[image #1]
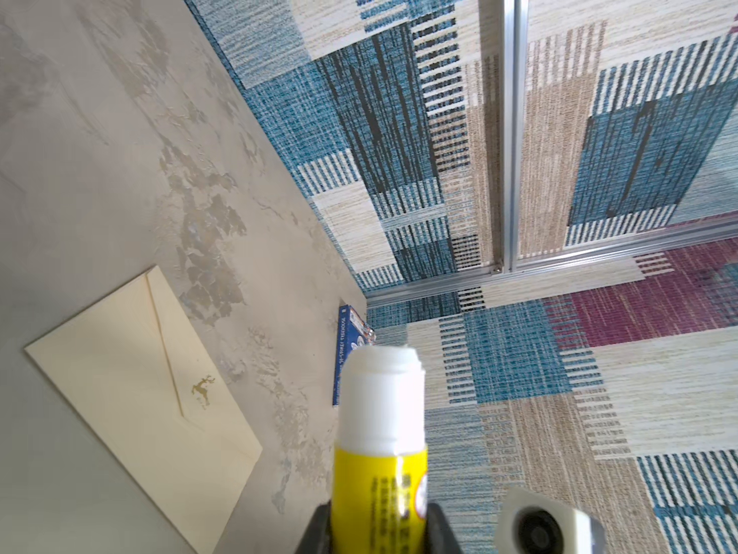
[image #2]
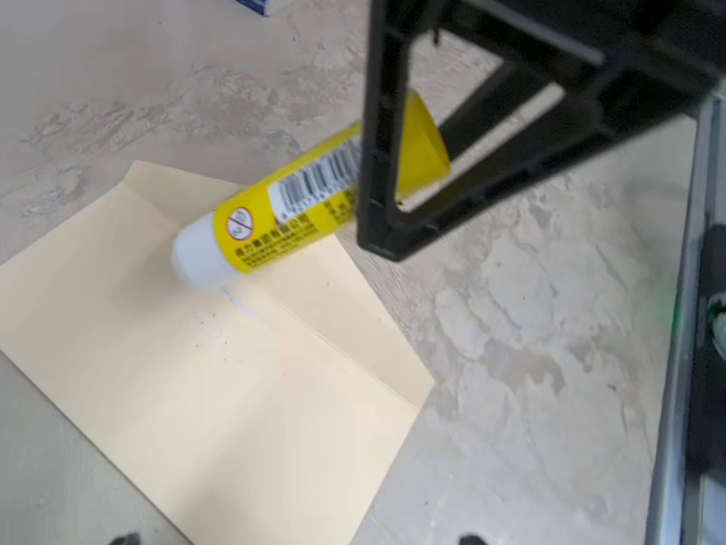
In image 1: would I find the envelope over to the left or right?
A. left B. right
A
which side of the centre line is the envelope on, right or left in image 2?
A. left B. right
A
